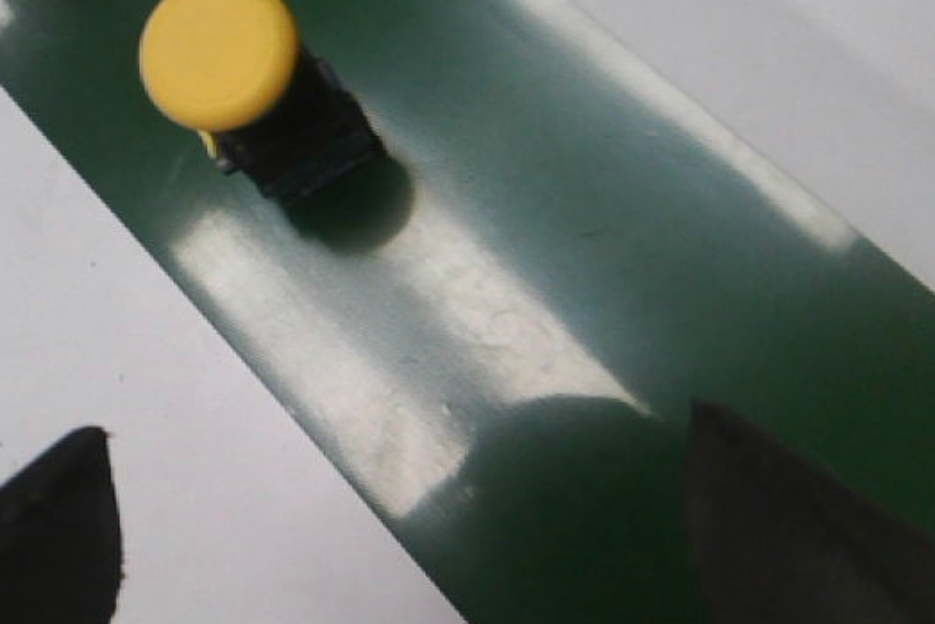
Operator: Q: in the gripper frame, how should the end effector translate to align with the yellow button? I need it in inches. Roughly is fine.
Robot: left 2, up 2
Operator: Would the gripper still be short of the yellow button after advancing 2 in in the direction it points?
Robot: Yep.
